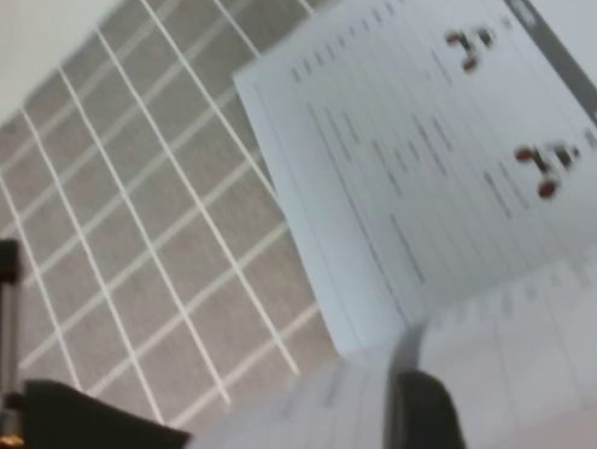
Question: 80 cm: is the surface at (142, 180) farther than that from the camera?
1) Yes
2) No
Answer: 2) No

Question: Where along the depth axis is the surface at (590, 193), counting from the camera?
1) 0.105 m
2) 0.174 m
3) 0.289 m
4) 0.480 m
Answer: 3) 0.289 m

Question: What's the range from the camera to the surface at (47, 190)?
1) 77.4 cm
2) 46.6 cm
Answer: 2) 46.6 cm

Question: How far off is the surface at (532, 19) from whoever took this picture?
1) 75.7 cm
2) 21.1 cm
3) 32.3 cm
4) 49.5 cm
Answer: 3) 32.3 cm

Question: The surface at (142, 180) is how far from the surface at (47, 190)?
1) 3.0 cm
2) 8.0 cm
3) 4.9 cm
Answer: 2) 8.0 cm

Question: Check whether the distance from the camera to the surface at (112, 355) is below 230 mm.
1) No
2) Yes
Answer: 1) No

